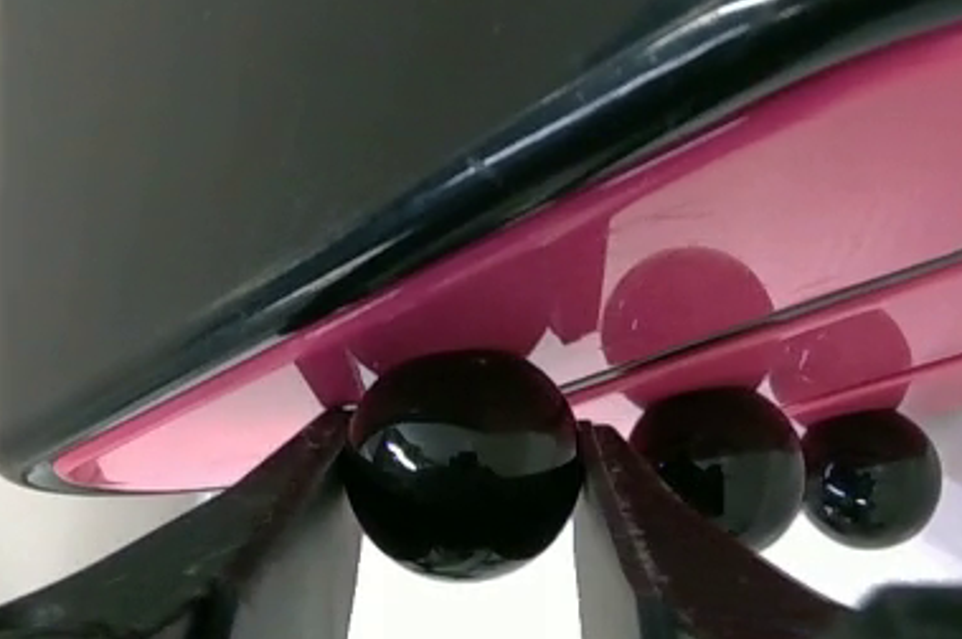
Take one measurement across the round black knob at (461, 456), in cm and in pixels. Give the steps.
True size ≈ 3.0 cm
Opposite edges: (461, 353), (461, 579)
Apparent size = 579 - 353 = 226 px
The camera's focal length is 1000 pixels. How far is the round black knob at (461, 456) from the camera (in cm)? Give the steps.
Distance = focal length × true size / apparent size = 1000 × 3.0 / 226 = 13.3 cm
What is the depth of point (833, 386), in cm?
18.4
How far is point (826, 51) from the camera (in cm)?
7.8
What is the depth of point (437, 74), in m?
0.100
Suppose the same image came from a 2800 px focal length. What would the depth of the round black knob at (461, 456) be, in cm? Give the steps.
Distance = focal length × true size / apparent size = 2800 × 3.0 / 226 = 37.2 cm
